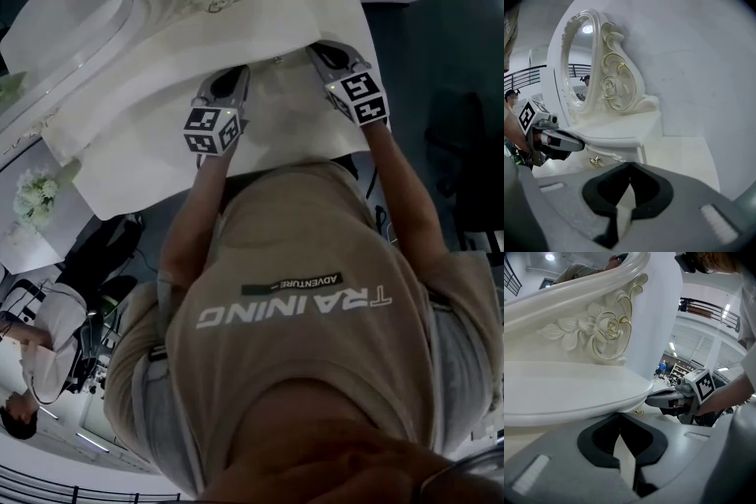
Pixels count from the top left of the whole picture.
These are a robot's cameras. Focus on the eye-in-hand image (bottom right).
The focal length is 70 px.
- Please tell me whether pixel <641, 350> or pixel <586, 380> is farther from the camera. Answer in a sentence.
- The more distant is pixel <641, 350>.
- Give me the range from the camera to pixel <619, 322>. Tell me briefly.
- 16.6 centimetres, roughly.
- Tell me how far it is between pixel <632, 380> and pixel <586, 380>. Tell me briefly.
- ~10.1 centimetres
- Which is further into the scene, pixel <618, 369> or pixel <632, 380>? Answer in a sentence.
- Pixel <618, 369>, it's more distant.
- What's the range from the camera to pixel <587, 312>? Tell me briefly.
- Maybe 10.0 centimetres.
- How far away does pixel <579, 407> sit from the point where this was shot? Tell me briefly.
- About 5.9 centimetres.
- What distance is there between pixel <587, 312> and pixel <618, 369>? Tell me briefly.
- Estimated: 15.9 centimetres.
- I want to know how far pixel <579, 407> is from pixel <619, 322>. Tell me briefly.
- Straight line: 20.6 centimetres.
